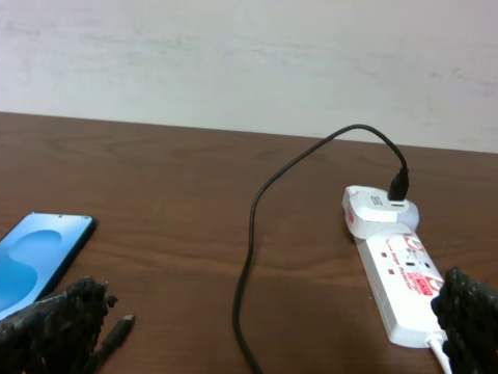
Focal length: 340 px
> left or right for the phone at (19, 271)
Should be left.
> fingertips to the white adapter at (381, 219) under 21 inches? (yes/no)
Yes.
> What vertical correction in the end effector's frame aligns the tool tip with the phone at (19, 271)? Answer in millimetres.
The gripper's vertical error to the phone at (19, 271), expressed in its own frame, is 116 millimetres down.
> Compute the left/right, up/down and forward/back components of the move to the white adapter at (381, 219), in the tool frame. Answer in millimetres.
Go 118 millimetres to the right, 103 millimetres down and 227 millimetres forward.
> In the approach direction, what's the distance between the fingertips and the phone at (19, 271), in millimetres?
The phone at (19, 271) is 158 millimetres ahead.
